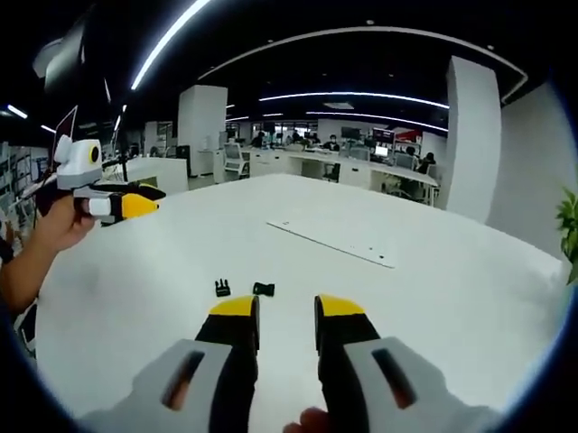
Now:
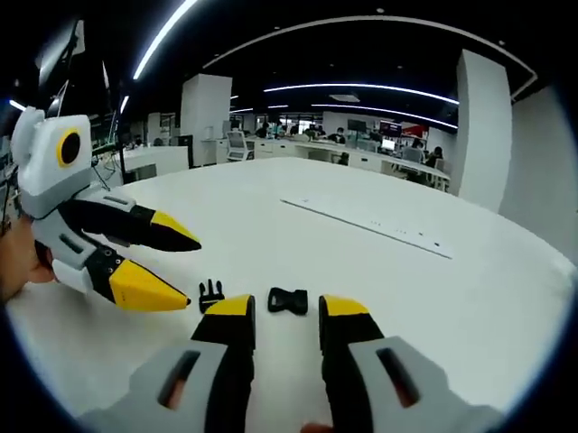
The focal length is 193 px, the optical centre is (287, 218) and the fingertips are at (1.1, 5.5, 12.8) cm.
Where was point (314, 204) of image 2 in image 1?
[293, 227]
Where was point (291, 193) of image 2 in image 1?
[276, 215]
